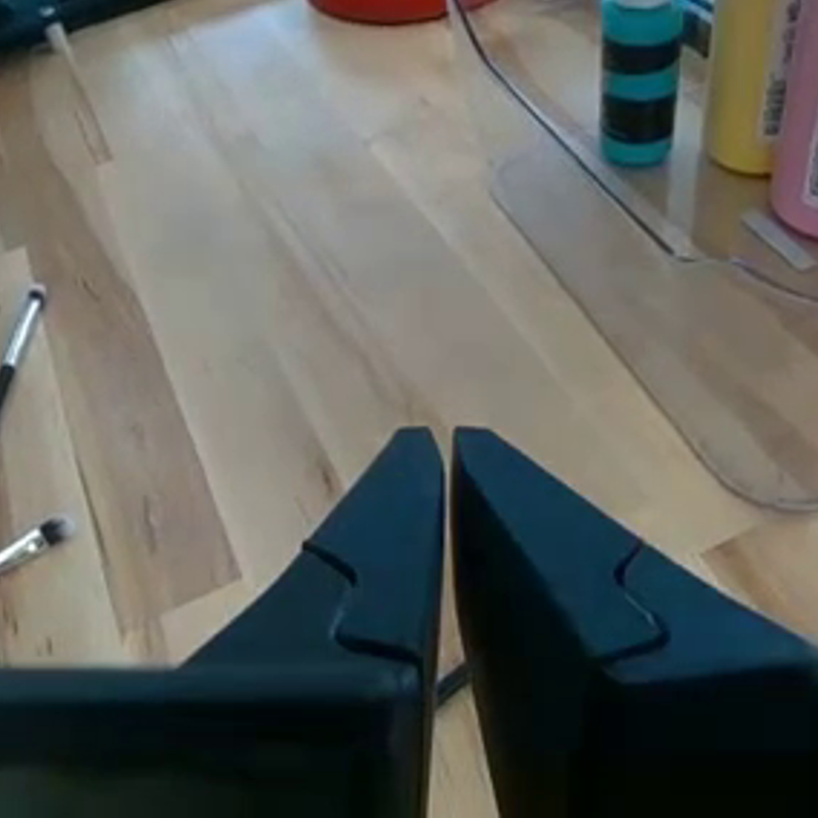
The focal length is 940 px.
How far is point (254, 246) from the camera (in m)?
0.439
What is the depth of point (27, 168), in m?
0.519
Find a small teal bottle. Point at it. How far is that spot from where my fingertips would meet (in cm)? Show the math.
Where the fingertips would meet: pixel (456, 459), depth ≈ 10.9 cm
Small teal bottle: pixel (640, 82), depth ≈ 40.4 cm
Forward = object depth - fingertip depth = 40.4 - 10.9 = 29.5 cm
Right of the fingertips ≈ 10.9 cm
Down from the fingertips ≈ -11.3 cm
Distance = √(forward² + right² + down²) = √(29.5² + 10.9² + (-11.3)²) = 33.4 cm
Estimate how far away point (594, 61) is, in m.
0.506
